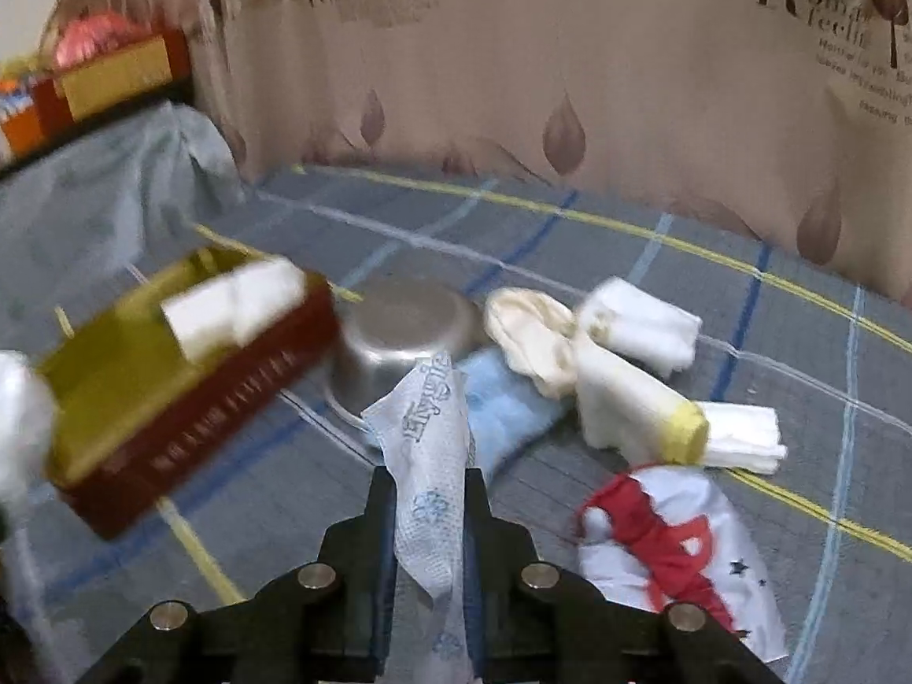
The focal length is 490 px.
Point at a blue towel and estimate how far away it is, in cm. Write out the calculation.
Pixel: (510, 411)
Opposite edges: (459, 363), (532, 444)
Size in pixels = sqrt((532 - 459)**2 + (444 - 363)**2) = 109 px
True size ~ 6.1 cm
Distance = focal length * true size / size in pixels = 490 * 6.1 / 109 = 27.4 cm
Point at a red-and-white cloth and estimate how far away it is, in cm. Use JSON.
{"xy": [667, 541], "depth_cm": 17.9}
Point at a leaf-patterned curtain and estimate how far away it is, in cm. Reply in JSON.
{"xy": [588, 21], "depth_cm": 36.6}
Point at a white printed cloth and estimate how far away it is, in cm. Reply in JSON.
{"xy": [431, 454], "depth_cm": 10.5}
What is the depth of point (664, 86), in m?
0.361
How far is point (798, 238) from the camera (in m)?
0.348
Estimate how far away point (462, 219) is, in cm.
49.9
